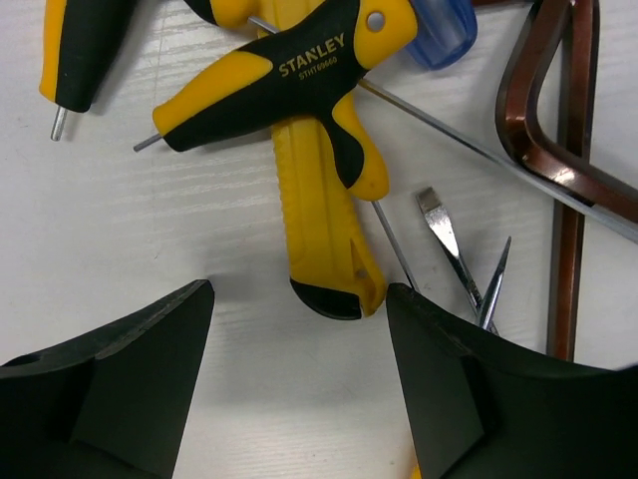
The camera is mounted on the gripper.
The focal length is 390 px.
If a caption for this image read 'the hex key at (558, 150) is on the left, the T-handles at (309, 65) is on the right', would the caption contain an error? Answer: Yes.
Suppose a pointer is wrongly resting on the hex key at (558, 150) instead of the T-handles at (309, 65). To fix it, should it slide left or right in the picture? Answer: Left.
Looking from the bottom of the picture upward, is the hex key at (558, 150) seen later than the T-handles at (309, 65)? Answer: No.
